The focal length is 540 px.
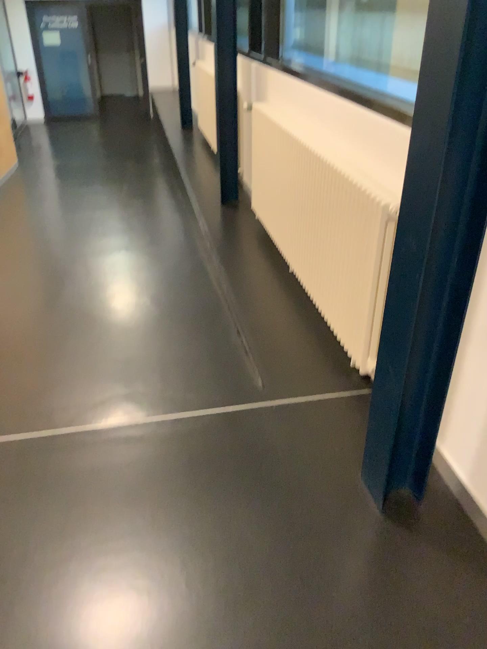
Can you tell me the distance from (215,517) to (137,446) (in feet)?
1.56

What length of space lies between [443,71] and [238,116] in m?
3.15

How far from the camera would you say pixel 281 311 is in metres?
3.01

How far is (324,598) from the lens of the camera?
153 centimetres

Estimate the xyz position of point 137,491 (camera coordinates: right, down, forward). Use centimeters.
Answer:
(-37, 61, 189)

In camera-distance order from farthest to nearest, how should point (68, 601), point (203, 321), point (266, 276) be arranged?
point (266, 276)
point (203, 321)
point (68, 601)

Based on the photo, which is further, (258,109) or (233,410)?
(258,109)

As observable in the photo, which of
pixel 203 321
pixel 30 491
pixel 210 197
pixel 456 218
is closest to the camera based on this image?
pixel 456 218

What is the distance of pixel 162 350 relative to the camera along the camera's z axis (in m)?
2.77

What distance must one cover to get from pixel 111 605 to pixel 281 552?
0.52m

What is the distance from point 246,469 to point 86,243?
2976 mm

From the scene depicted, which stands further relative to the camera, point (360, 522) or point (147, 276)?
point (147, 276)

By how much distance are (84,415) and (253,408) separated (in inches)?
28.3

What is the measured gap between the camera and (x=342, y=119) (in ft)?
8.10

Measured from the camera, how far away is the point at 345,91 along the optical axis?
7.94 ft

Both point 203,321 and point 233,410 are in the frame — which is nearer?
point 233,410

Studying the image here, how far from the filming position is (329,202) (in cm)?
240

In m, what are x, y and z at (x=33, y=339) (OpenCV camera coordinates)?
(-1.13, 0.12, 2.91)

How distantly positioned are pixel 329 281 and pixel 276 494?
1.04m

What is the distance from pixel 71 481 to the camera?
194 cm

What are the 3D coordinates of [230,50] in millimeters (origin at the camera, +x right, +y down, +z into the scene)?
(-86, -1984, 4008)

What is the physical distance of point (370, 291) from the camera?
2027mm

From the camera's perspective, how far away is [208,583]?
1.58 m
